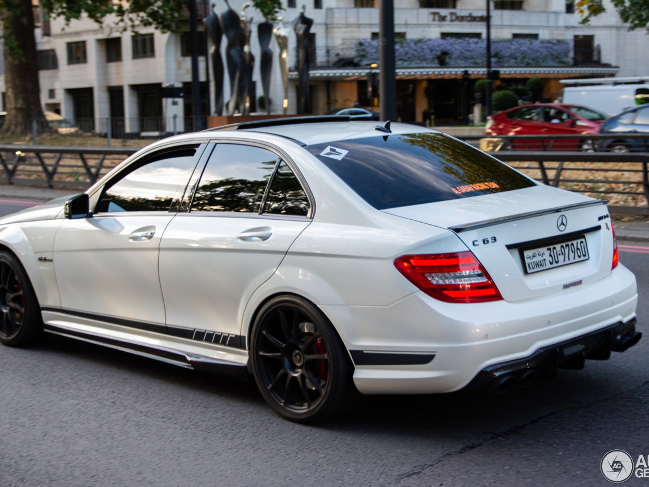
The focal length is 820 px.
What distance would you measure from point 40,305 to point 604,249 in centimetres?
374

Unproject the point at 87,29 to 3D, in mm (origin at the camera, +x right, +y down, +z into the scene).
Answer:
(-16003, -14459, 54999)

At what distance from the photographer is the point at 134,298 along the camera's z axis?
496cm

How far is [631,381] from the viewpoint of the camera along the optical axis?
4726 mm

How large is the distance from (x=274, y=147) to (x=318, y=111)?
5268cm

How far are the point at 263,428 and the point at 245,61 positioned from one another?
2342 cm

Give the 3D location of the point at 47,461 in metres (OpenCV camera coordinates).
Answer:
(-1.31, 1.03, 3.86)

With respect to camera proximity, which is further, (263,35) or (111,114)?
(111,114)

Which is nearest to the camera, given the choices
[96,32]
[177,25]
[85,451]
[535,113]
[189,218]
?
[85,451]

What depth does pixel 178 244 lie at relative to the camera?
15.2 ft

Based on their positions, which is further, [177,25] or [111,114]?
[111,114]

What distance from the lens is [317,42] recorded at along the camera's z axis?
56.3 meters

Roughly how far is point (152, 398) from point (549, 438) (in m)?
2.26

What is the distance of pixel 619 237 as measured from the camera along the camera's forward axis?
1062 cm

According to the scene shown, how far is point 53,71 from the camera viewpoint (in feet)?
192

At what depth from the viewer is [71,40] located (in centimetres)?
5646

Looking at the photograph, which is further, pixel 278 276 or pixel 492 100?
pixel 492 100

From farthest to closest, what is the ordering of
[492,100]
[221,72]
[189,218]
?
[492,100] → [221,72] → [189,218]

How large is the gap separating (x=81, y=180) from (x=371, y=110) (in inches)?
988

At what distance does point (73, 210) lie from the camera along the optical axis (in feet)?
17.3

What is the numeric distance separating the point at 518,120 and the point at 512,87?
31.8m

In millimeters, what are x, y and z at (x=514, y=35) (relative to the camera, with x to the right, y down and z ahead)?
(14273, -15651, 61524)

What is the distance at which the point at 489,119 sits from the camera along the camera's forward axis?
934 inches
